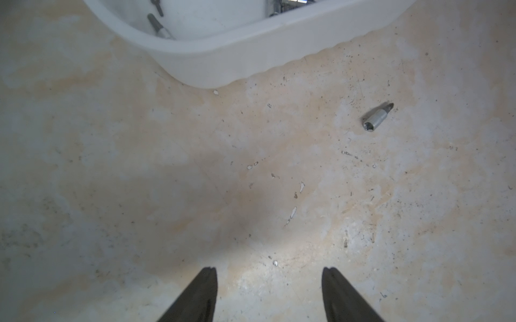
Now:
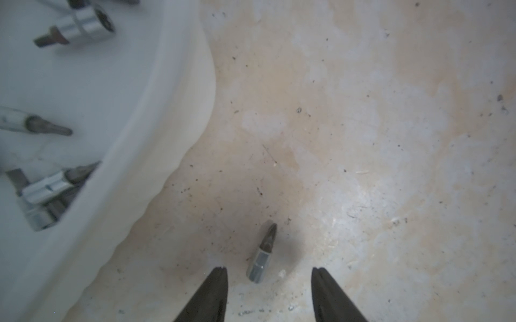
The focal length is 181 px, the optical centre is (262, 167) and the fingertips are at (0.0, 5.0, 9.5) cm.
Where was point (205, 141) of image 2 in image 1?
[373, 37]
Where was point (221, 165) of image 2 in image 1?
[375, 55]
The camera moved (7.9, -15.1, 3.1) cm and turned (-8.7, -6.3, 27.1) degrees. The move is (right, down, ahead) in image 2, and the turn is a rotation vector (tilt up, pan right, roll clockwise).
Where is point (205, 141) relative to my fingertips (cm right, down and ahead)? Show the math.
In image 1: (373, 37)
Lens distortion: small
Corrected for the turn = (373, 37) rotated by (8.7, 6.3, -27.1) degrees = (325, -73)
Shift in y = -73 − 141 = -214 px
Pixels from centre = -73 − 167 = -240 px
Depth = (focal length × move down − pixels from centre × move ahead) ÷ shift = (181 × (-15.1) − (-240) × 3.1) ÷ (-214) = (-2733.1 − (-744)) ÷ (-214) = -1989.1 ÷ (-214) = 9.3 cm
Right of the camera = (x − centre x) × depth ÷ focal length = (205 − 262) × 9.3 ÷ 181 = -2.9 cm
Down from the camera = (y − centre y) × depth ÷ focal length = (141 − 167) × 9.3 ÷ 181 = -1.3 cm
From the fingertips = (right, down, depth) − fingertips = (-2.9, -1.3, 9.3) − (0.0, 5.0, 9.5) = (-2.9, -6.3, -0.2) cm
Between the fingers? no
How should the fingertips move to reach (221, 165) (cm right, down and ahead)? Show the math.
In image 1: (375, 55)
Lens distortion: small
Corrected for the turn = (375, 55) rotated by (8.7, 6.3, -27.1) degrees = (336, -52)
Shift in y = -52 − 165 = -217 px
Pixels from centre = -52 − 167 = -219 px
Depth = (focal length × move down − pixels from centre × move ahead) ÷ shift = (181 × (-15.1) − (-219) × 3.1) ÷ (-217) = (-2733.1 − (-678.9)) ÷ (-217) = -2054.2 ÷ (-217) = 9.5 cm
Right of the camera = (x − centre x) × depth ÷ focal length = (221 − 262) × 9.5 ÷ 181 = -2.2 cm
Down from the camera = (y − centre y) × depth ÷ focal length = (165 − 167) × 9.5 ÷ 181 = -0.1 cm
From the fingertips = (right, down, depth) − fingertips = (-2.2, -0.1, 9.5) − (0.0, 5.0, 9.5) = (-2.2, -5.1, 0.0) cm
Between the fingers? no
